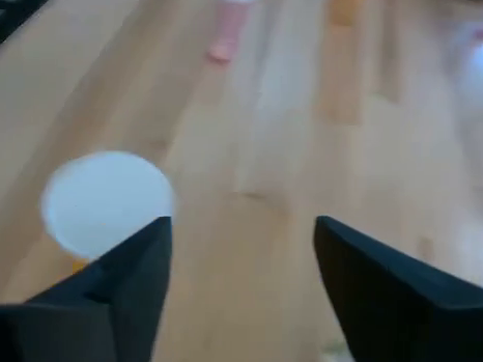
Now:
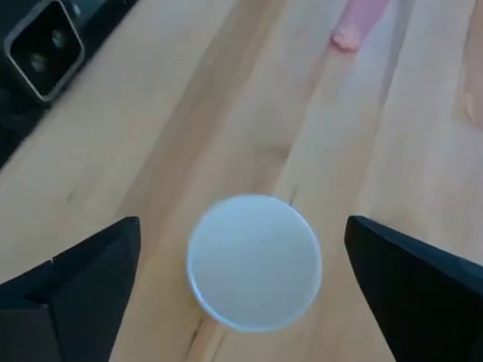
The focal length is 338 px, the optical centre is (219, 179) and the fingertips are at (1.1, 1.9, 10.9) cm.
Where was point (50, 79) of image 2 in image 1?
out of view
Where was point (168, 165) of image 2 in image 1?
[52, 162]
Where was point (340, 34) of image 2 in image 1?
[215, 49]
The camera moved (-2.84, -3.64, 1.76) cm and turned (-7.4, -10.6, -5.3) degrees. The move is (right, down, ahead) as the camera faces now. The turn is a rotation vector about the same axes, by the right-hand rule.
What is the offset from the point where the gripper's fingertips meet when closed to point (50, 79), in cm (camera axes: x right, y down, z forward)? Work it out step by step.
Same point in image 1: out of view, so can't triangulate
Depth by eye ≈ 18.5 cm
Right of the camera = (x - centre x) * depth / focal length = (50 - 219) * 18.5 / 338 = -9.2 cm
Down from the camera = (y - centre y) * depth / focal length = (79 - 179) * 18.5 / 338 = -5.5 cm
From the fingertips = (right, down, depth) - fingertips = (-9.2, -5.5, 18.5) - (1.1, 1.9, 10.9) = (-10.3, -7.4, 7.6) cm
Between the fingers? no
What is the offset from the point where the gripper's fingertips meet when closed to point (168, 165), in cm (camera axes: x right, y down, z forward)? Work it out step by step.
Same point in image 1: (52, 162)
Lens distortion: small
With the camera's turn undone = (52, 162) rotated by (7.4, 10.6, 5.3) degrees = (126, 108)
Parallax in y = 108 - 165 = -57 px
Pixels from centre = 108 - 179 = -71 px
Depth = (focal length * move down - pixels from centre * move ahead) / parallax = (338 * (-3.64) - (-71) * 1.76) / (-57) = (-1230.32 - (-124.96)) / (-57) = -1105.36 / (-57) = 19.4 cm
Right of the camera = (x - centre x) * depth / focal length = (168 - 219) * 19.4 / 338 = -2.9 cm
Down from the camera = (y - centre y) * depth / focal length = (165 - 179) * 19.4 / 338 = -0.8 cm
From the fingertips = (right, down, depth) - fingertips = (-2.9, -0.8, 19.4) - (1.1, 1.9, 10.9) = (-4.0, -2.7, 8.5) cm
Between the fingers? no
